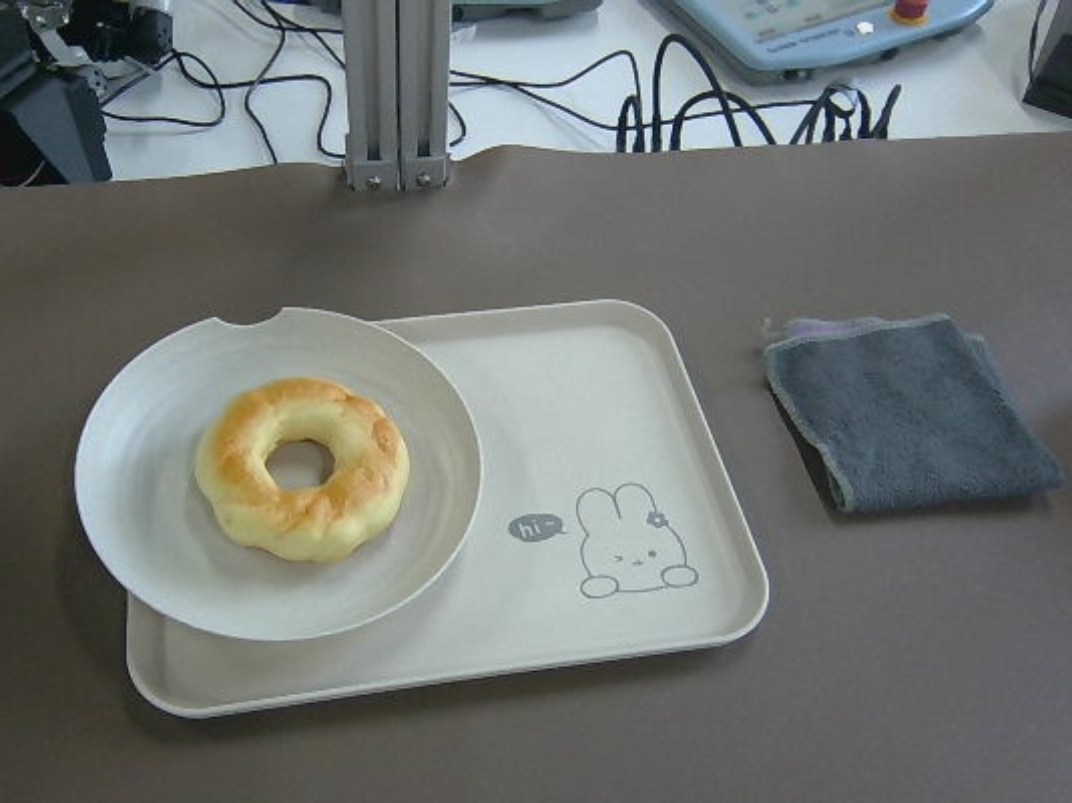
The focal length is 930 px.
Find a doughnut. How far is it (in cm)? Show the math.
Pixel: (316, 522)
Edge pixels: (202, 437), (400, 497)
Apparent span = sqrt((400 - 202)^2 + (497 - 437)^2) = 207 px
Actual span ≈ 10.3 cm
Distance = focal length * actual span / apparent span = 930 * 10.3 / 207 = 46.3 cm
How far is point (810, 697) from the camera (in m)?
0.435
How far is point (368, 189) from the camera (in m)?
0.625
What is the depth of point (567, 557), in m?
0.472
